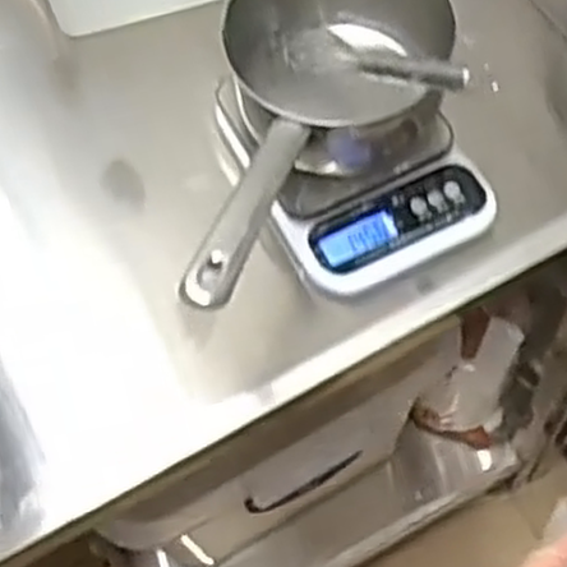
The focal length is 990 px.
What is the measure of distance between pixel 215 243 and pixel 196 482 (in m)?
0.44

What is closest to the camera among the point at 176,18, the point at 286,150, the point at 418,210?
the point at 286,150

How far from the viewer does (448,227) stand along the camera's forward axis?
2.316 ft

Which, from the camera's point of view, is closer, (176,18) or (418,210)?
(418,210)

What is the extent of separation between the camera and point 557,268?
1041 mm

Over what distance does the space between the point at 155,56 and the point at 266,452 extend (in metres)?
0.40

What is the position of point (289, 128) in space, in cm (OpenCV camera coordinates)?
(0.4, -9.9, 63.3)

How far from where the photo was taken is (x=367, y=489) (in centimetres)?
149.9

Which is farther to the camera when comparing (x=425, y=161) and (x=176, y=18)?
(x=176, y=18)

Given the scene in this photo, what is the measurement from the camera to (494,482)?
1.36 m

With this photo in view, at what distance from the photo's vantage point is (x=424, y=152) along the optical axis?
0.72 metres

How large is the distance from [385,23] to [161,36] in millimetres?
218

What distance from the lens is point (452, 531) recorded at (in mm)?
1385

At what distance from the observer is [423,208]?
71.1 cm

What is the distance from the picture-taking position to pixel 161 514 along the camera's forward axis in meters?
0.96

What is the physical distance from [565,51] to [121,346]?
1.966 ft

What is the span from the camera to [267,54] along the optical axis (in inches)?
29.48

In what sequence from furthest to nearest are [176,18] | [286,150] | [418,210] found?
[176,18]
[418,210]
[286,150]

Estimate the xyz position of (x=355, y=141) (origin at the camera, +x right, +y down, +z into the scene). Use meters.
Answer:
(0.051, -0.101, 0.700)

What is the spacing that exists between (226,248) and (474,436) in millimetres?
843

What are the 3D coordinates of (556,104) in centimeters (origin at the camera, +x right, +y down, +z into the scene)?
(22.1, -14.6, 79.9)

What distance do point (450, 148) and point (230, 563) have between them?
835 millimetres
